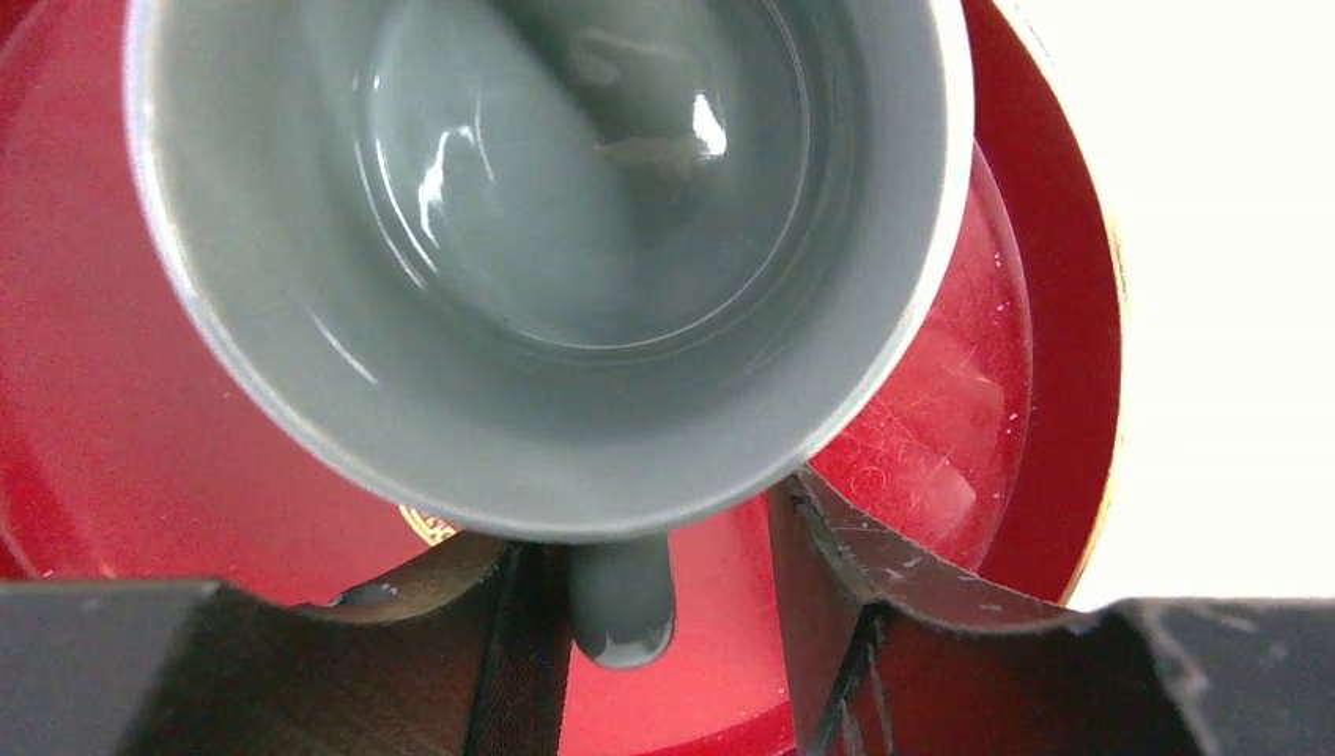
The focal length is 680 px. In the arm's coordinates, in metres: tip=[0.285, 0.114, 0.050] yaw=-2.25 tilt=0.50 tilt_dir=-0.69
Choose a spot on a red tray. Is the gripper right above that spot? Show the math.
Red tray: at (155, 481)
Going straight down, the gripper lands at: (678, 466)
Gap right in the picture ≈ -0.140 m
Gap up in the picture ≈ -0.021 m
Picture right, in the arm's axes = (cos(yaw), sin(yaw)) = (cos(-2.25), sin(-2.25)) = (-0.628, -0.778)
Picture up, in the arm's axes = (-sin(yaw), cos(yaw)) = (0.778, -0.628)
Move = gap right * picture right + gap up * picture up = -0.140 * (-0.628, -0.778) + (-0.021) * (0.778, -0.628) = (0.072, 0.122) m
Goal = tip + move = (0.285, 0.114) + (0.072, 0.122) = (0.357, 0.236) m
Length of the move = sqrt(0.072^2 + 0.122^2) = 0.142 m
Lined up (within 0.02 m)? 0.142 >= 0.02, so no
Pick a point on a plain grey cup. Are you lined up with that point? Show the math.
Plain grey cup: at (553, 227)
Going straight down, the gripper lands at: (678, 466)
Gap right in the picture ≈ -0.022 m
Gap up in the picture ≈ 0.053 m
Picture right, in the arm's axes = (cos(yaw), sin(yaw)) = (cos(-2.25), sin(-2.25)) = (-0.628, -0.778)
Picture up, in the arm's axes = (-sin(yaw), cos(yaw)) = (0.778, -0.628)
Move = gap right * picture right + gap up * picture up = -0.022 * (-0.628, -0.778) + 0.053 * (0.778, -0.628) = (0.055, -0.016) m
Goal = tip + move = (0.285, 0.114) + (0.055, -0.016) = (0.340, 0.098) m
Length of the move = sqrt(0.055^2 + (-0.016)^2) = 0.057 m
Lined up (within 0.02 m)? 0.057 >= 0.02, so no
